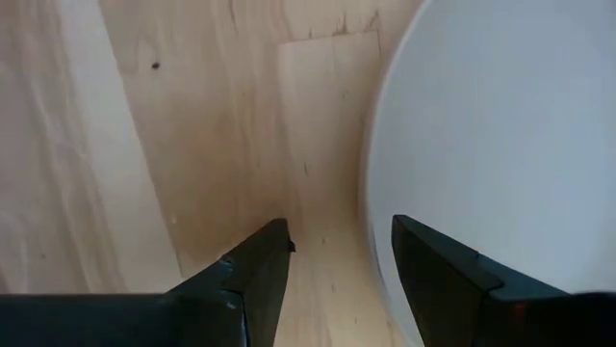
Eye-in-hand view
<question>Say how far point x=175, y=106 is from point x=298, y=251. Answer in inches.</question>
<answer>2.3 in</answer>
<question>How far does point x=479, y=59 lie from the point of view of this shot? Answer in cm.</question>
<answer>11.2 cm</answer>
